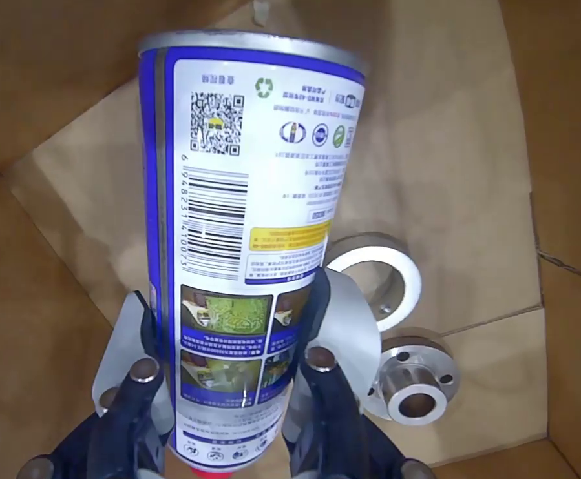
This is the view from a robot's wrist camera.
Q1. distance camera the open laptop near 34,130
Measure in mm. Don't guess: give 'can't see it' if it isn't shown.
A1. can't see it

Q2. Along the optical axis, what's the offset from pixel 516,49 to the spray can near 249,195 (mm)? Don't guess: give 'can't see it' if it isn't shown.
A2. -56mm

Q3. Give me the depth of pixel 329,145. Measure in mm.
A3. 81mm

